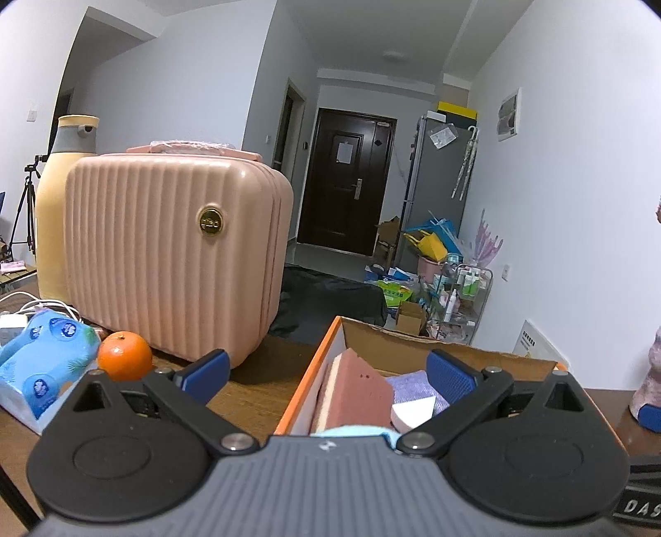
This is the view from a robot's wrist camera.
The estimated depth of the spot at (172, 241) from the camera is 0.28 m.
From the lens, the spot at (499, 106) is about 1.86 m away.
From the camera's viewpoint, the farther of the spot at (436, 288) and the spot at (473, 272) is the spot at (436, 288).
